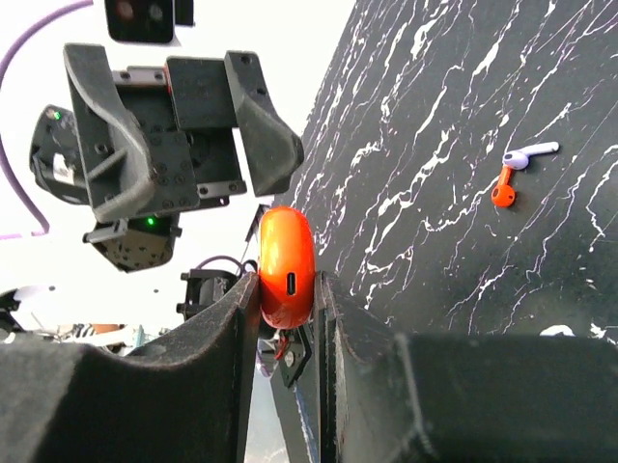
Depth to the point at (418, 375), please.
Roughly 35mm from the viewpoint.
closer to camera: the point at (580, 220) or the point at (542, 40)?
The closer one is the point at (580, 220).
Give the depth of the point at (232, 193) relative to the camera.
Approximately 256mm.
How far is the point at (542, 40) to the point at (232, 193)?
The distance is about 249mm.
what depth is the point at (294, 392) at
Roughly 482mm.
